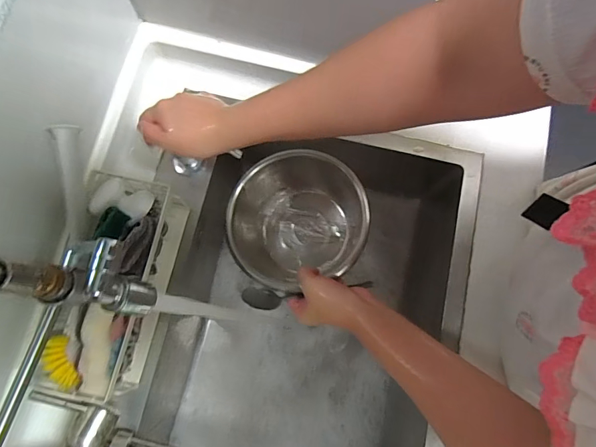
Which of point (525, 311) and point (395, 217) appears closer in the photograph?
point (525, 311)

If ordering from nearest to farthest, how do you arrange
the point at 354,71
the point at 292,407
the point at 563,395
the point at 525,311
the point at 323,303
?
the point at 563,395
the point at 354,71
the point at 525,311
the point at 323,303
the point at 292,407

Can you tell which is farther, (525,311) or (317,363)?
(317,363)

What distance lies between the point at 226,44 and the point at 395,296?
481 millimetres

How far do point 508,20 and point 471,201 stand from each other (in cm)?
33.3

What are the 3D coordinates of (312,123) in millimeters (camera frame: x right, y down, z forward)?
(14, -95, 363)

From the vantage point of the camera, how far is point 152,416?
573mm

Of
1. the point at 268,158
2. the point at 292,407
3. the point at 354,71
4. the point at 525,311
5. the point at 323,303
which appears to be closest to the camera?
the point at 354,71

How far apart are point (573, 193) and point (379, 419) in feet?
1.501

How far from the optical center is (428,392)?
0.366 meters

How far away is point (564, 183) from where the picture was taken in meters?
0.469

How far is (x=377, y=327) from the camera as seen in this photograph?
16.22 inches

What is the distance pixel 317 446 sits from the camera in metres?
0.617

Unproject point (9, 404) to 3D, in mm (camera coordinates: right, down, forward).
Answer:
(-193, 121, 255)

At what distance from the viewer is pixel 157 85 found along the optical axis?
1.821 ft

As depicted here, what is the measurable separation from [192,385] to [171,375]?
0.141 feet

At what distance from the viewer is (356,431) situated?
63.5 centimetres

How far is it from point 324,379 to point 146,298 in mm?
469

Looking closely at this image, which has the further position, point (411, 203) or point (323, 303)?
point (411, 203)

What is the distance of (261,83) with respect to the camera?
55.7 centimetres

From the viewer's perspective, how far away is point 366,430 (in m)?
0.639

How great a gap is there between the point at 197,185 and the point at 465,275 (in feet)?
1.293

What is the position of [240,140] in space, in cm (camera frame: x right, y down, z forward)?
(-6.0, -8.7, 40.2)
